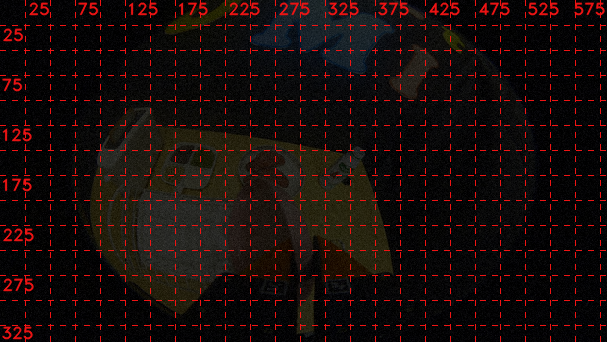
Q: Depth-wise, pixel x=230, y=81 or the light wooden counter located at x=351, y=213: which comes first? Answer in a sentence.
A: It's pixel x=230, y=81.
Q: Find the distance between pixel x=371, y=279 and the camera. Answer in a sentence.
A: It's about 6.0 centimetres away.
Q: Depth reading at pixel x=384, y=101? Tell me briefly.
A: Roughly 48.7 centimetres.
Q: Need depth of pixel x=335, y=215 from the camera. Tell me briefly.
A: 48.1 centimetres, roughly.
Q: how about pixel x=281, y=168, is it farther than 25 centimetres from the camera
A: yes
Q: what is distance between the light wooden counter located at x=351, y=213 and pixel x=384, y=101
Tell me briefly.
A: approx 49.2 centimetres
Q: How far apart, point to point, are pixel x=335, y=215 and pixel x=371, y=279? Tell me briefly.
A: About 43.7 centimetres.
